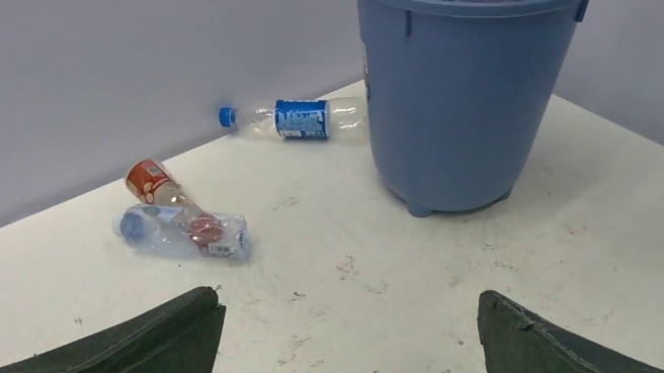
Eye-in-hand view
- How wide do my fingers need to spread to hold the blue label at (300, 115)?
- I'd say 5.2 centimeters.
